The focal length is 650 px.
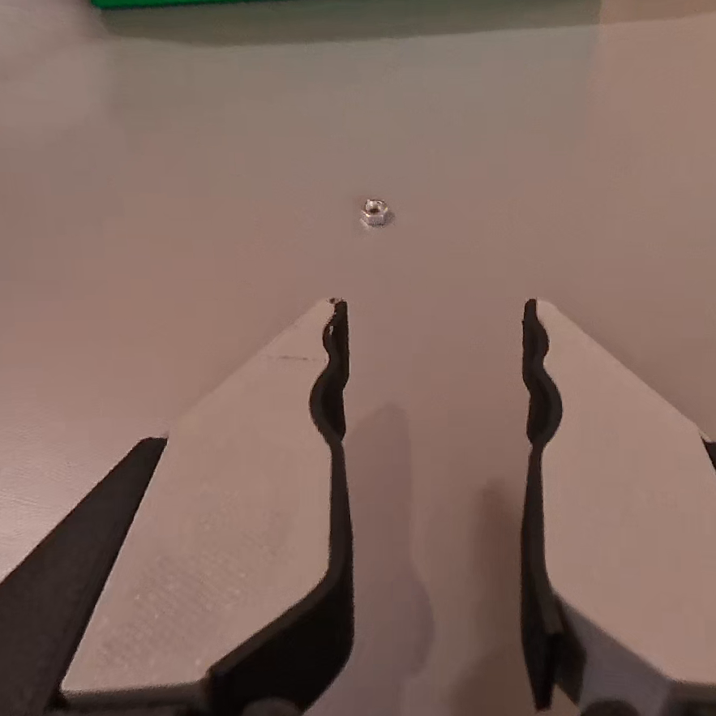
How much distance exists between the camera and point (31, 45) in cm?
32.9

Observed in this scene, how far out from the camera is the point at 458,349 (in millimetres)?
229

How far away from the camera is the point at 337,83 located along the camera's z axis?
0.309 metres

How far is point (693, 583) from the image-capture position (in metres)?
0.068

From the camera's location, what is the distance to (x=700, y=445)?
87mm

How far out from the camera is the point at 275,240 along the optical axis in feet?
0.853

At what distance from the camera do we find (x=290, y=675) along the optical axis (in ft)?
0.231

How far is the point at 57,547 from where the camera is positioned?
0.266 ft
